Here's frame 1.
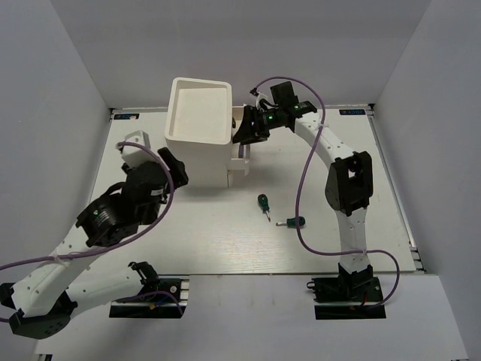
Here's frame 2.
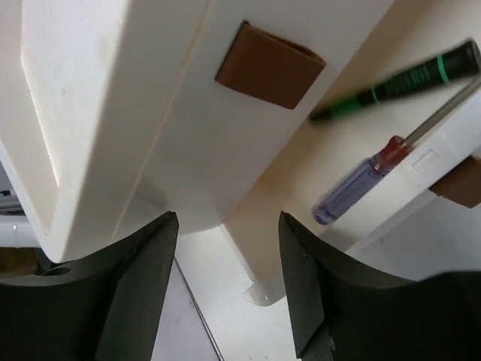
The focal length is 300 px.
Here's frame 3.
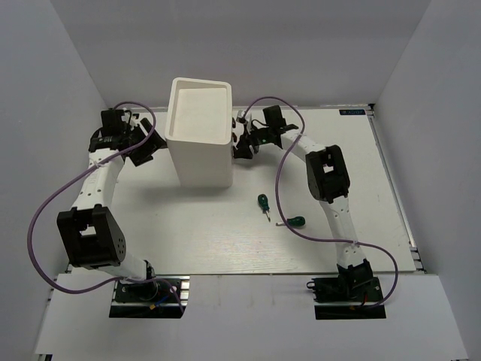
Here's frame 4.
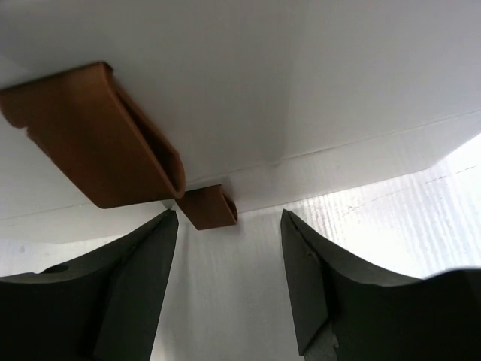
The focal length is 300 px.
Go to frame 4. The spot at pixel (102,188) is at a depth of 7.1 cm.
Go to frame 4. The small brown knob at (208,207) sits 13.4 cm from the camera.
